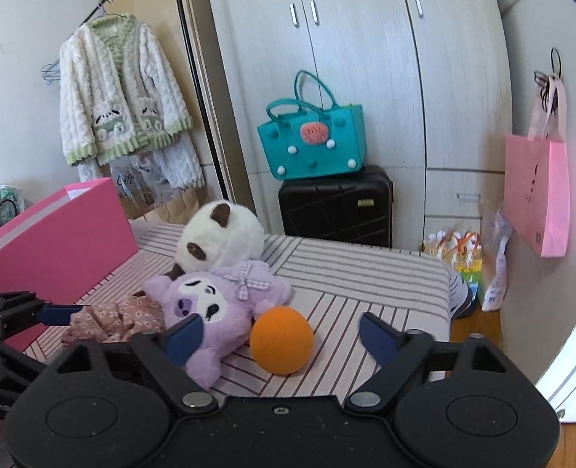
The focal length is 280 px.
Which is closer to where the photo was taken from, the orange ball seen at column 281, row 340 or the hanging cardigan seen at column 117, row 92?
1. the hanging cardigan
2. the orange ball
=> 2
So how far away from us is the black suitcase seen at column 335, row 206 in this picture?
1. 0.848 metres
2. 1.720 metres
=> 1
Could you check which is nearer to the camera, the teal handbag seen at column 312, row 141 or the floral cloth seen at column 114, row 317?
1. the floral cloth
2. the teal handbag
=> 1
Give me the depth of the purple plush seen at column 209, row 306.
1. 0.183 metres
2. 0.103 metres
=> 1
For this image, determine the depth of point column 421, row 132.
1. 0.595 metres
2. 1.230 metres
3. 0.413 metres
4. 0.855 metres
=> 4
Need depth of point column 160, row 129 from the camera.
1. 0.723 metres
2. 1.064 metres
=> 2
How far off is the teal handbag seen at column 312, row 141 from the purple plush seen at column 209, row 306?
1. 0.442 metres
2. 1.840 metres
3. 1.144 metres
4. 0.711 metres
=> 4
